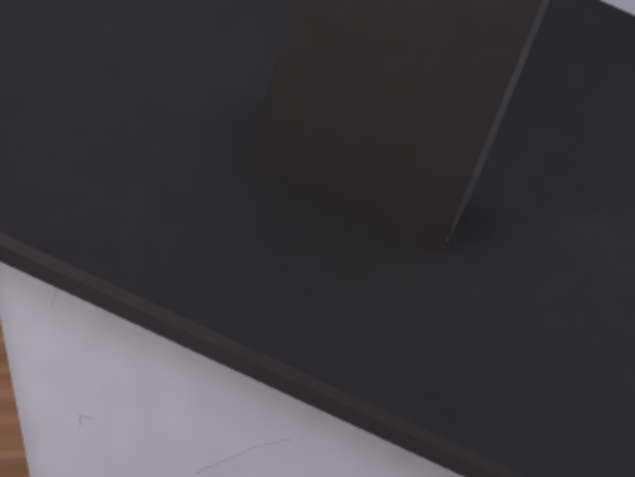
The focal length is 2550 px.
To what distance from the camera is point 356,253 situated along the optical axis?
2.107 ft

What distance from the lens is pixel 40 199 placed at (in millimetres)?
631

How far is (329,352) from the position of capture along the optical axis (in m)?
0.620

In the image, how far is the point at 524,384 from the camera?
0.627m

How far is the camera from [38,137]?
644 mm

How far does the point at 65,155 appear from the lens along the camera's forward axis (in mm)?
642

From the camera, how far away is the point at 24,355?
61.4cm

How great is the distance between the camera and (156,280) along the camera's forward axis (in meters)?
0.623
